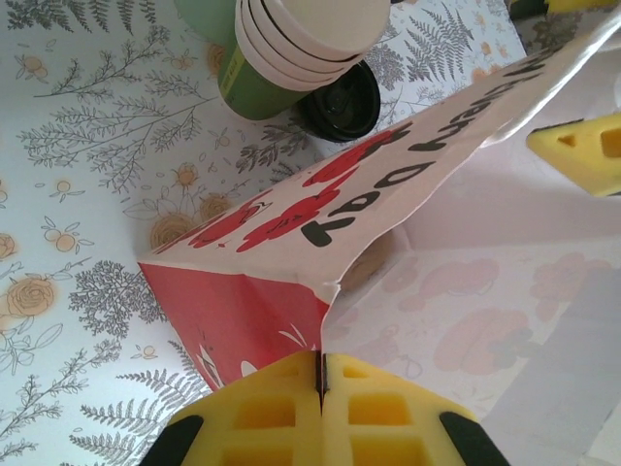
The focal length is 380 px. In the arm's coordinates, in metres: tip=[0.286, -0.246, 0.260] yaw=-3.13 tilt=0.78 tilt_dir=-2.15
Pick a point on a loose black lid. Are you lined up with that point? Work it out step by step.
Loose black lid: at (341, 102)
Spot straight below the gripper: (274, 356)
Error right in the picture ≈ 0.148 m
Error up in the picture ≈ 0.215 m
Picture right, in the arm's axes = (cos(yaw), sin(yaw)) = (cos(-3.13), sin(-3.13)) = (-1.000, -0.012)
Picture up, in the arm's axes = (-sin(yaw), cos(yaw)) = (0.012, -1.000)
Move = error right · picture right + error up · picture up = 0.148 · (-1.000, -0.012) + 0.215 · (0.012, -1.000) = (-0.145, -0.217) m
Goal = tip + move = (0.286, -0.246) + (-0.145, -0.217) = (0.141, -0.463) m
Distance to move = √((-0.145)² + (-0.217)²) = 0.261 m
Lined up (within 0.02 m)? 0.261 ≥ 0.02, so no
